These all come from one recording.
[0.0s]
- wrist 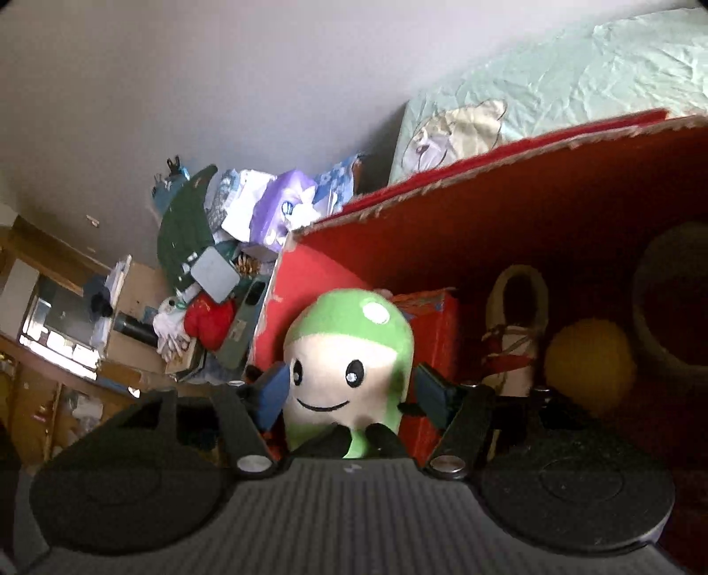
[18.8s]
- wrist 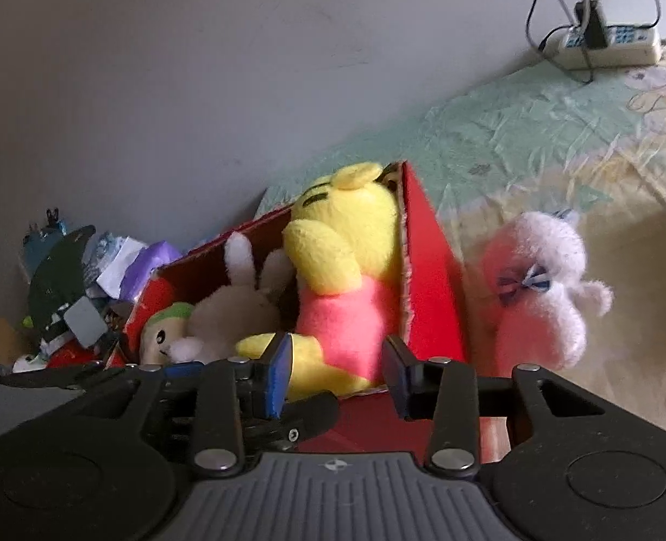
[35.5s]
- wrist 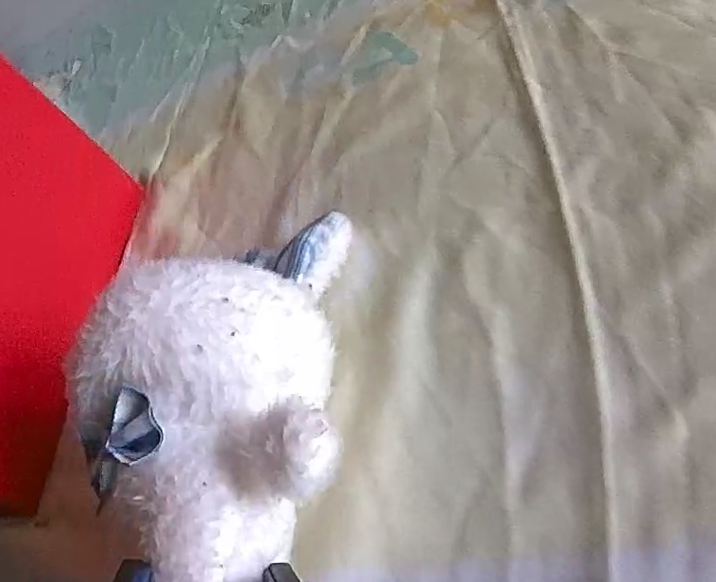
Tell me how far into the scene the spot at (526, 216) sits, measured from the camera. 226 mm.
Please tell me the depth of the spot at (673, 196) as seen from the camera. 202 mm.
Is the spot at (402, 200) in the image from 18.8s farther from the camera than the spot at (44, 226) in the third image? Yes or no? No.
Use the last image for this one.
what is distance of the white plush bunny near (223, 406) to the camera 153 mm.
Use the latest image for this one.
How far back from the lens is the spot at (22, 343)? 275 mm.
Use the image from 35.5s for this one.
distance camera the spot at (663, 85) 229 mm.
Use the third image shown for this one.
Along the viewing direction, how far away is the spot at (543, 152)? 240 mm.
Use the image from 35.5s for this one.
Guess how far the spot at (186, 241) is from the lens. 318 mm.
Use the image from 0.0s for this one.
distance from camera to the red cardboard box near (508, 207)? 146 mm.
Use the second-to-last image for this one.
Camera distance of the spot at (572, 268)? 242 mm.
